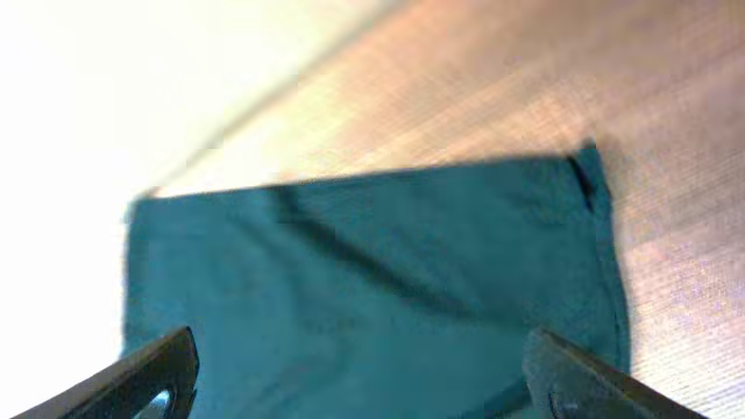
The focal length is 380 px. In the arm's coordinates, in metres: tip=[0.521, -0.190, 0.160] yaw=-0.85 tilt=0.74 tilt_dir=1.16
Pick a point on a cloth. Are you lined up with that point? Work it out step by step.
Cloth: pixel (361, 289)
Going straight down, the gripper lands at: (460, 316)
Gap right in the picture ~ -0.071 m
Gap up in the picture ~ 0.017 m
Picture right, in the arm's axes = (cos(yaw), sin(yaw)) = (cos(-0.85), sin(-0.85)) = (0.660, -0.751)
Picture up, in the arm's axes = (-sin(yaw), cos(yaw)) = (0.751, 0.660)
Move = gap right * picture right + gap up * picture up = -0.071 * (0.660, -0.751) + 0.017 * (0.751, 0.660) = (-0.034, 0.065) m
Goal = tip + move = (0.521, -0.190) + (-0.034, 0.065) = (0.487, -0.125) m
Length of the move = sqrt((-0.034)**2 + 0.065**2) = 0.073 m
Lined up (within 0.02 m)? 0.073 >= 0.02, so no
